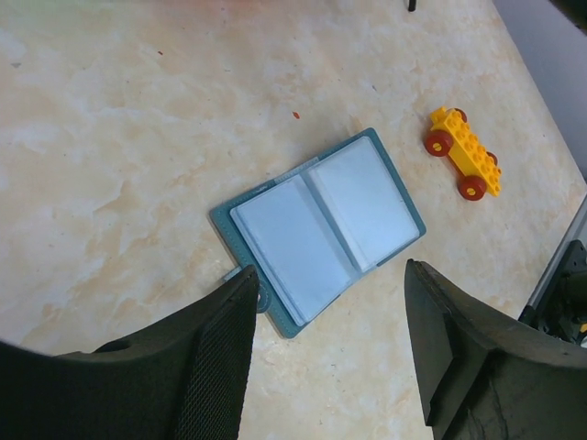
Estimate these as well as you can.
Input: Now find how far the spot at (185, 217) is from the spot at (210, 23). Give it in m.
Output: 0.158 meters.
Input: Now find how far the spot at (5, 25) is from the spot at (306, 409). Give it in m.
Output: 0.299 meters.
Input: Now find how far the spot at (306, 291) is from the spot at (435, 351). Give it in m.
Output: 0.184 meters.
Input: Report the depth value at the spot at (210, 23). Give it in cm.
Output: 31.4 centimeters.
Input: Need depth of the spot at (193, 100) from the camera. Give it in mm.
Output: 290 millimeters.
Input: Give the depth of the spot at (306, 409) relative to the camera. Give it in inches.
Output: 10.8 inches.
